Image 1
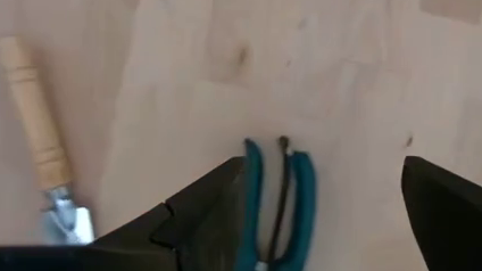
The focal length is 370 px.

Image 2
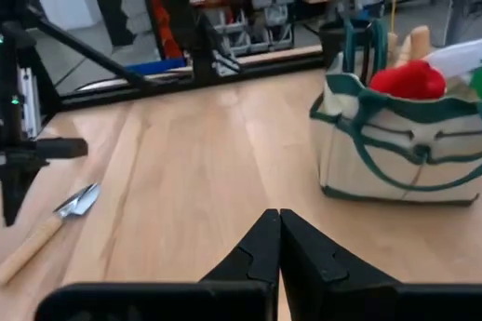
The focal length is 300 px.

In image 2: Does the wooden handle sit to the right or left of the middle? right
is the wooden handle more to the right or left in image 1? left
